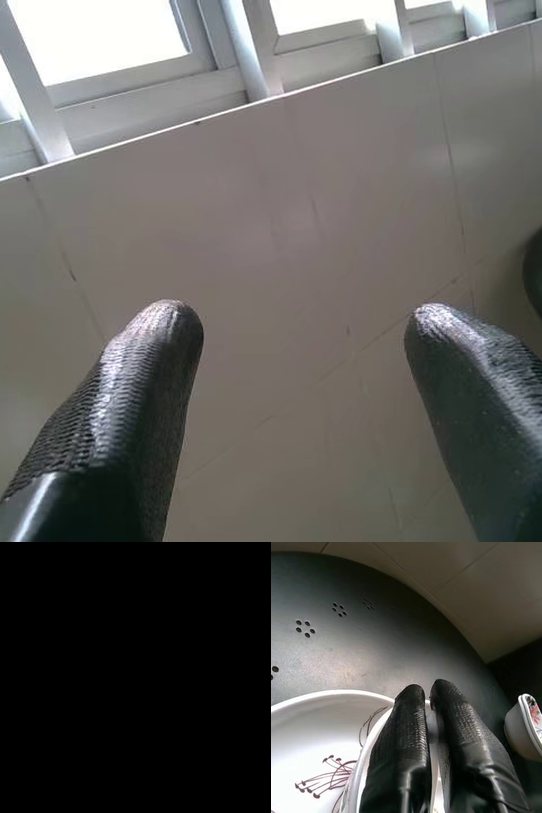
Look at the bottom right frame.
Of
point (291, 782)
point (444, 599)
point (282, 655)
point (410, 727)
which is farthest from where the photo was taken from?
point (444, 599)

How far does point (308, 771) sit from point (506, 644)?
696mm

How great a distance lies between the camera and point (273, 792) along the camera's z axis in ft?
0.383

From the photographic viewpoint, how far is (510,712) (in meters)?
0.440

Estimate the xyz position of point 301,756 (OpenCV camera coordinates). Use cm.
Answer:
(-6.1, 4.6, 13.4)

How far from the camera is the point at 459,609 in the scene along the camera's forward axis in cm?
51.0

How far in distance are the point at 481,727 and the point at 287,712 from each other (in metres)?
0.105

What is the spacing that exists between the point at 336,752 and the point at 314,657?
0.078 meters

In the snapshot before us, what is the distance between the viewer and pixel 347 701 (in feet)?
0.501

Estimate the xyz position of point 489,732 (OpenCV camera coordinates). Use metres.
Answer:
(0.023, 0.016, 0.065)

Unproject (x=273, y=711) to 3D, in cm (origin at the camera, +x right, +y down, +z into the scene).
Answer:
(-6.7, 1.7, 11.5)

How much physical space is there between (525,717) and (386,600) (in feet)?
0.998

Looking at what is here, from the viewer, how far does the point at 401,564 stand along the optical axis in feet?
1.267

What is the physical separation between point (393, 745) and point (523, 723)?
40.9cm

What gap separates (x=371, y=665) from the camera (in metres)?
0.230

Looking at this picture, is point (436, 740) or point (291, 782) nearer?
point (436, 740)

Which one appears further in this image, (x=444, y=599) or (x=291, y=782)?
(x=444, y=599)

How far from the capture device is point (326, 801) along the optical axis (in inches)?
5.25

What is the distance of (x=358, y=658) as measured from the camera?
0.220 m

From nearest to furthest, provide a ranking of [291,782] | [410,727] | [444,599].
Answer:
[410,727]
[291,782]
[444,599]

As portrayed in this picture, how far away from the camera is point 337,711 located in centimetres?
15.1

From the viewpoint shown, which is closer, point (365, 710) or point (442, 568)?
point (365, 710)

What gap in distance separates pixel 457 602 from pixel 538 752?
327 mm
